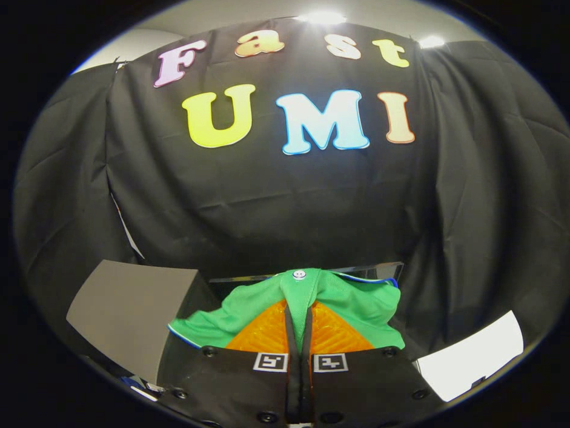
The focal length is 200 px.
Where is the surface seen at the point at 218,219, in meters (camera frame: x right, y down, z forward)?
(-0.306, 0.029, 0.867)

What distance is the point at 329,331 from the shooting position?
0.293ft

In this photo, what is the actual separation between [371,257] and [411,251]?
292 millimetres

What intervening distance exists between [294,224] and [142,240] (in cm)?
83.1

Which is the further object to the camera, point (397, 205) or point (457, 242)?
point (397, 205)

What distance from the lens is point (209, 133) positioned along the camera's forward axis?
0.717 m

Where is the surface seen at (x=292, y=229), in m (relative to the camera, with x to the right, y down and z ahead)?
(0.032, 0.080, 0.882)

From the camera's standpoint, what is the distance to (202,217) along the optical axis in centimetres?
85.8

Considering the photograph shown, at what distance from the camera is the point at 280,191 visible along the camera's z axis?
0.821 meters

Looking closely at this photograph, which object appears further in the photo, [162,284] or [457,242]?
[457,242]

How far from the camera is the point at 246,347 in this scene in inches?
2.93

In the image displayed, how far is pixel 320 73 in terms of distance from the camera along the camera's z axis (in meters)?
0.597

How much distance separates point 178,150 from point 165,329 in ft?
2.585

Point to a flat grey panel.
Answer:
[132,310]

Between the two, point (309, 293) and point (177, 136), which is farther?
point (177, 136)

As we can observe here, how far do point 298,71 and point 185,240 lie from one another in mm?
1046

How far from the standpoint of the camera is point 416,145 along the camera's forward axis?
2.347ft

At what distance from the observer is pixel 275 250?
3.030 ft
